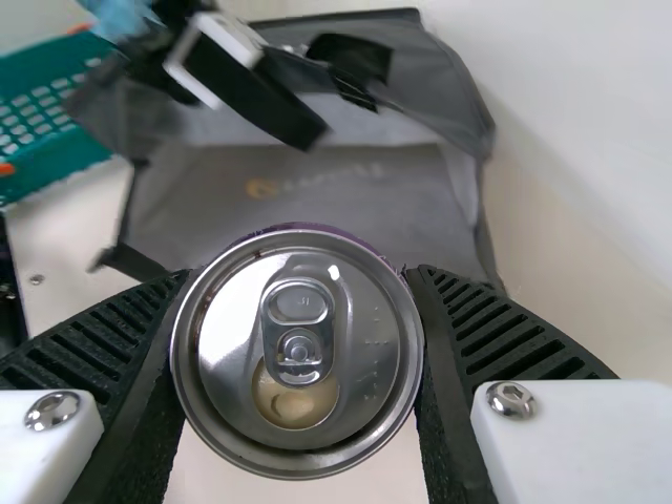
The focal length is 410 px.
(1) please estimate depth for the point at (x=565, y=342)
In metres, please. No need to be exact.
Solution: 0.08
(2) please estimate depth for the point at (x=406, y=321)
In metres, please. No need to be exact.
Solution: 0.09
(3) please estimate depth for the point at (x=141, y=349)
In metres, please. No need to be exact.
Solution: 0.08
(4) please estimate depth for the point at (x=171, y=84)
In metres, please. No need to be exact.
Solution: 0.25
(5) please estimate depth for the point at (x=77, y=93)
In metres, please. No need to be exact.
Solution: 0.25
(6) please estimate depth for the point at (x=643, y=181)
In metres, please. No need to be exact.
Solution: 0.39
